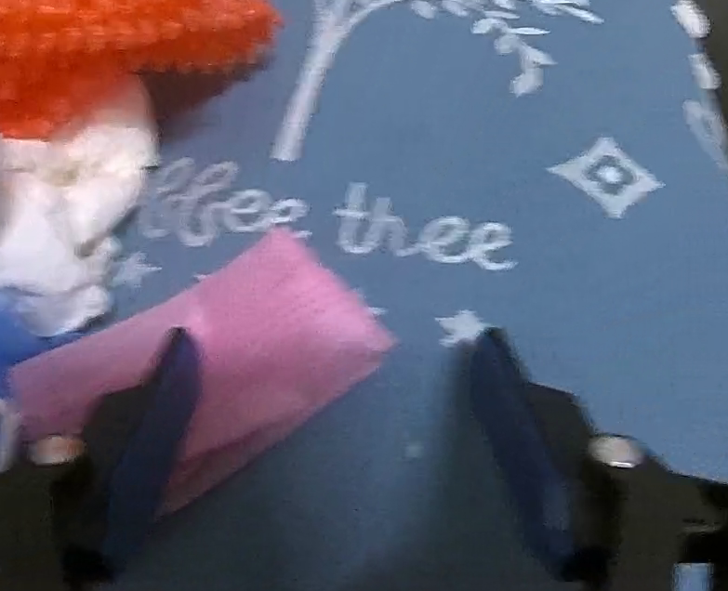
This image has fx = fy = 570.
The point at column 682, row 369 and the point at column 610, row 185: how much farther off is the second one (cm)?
2.8 cm.
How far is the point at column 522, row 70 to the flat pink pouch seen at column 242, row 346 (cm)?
13.2 cm.
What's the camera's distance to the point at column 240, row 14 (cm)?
13.3 cm.
